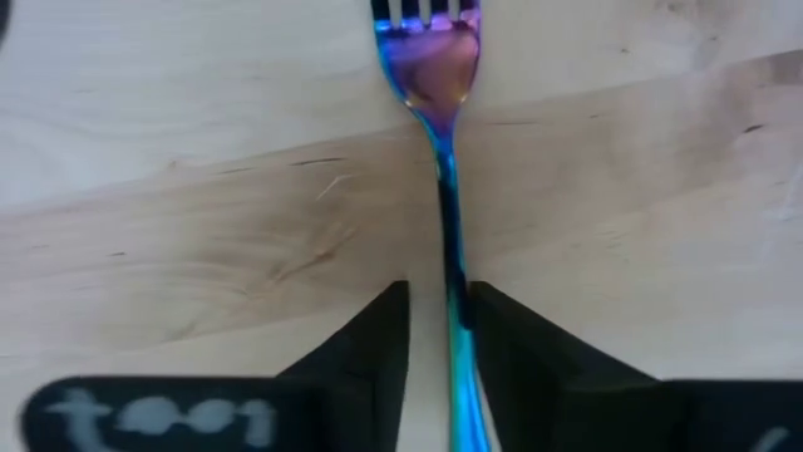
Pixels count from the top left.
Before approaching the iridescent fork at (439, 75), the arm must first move 0.2 centimetres left and 5.7 centimetres up.
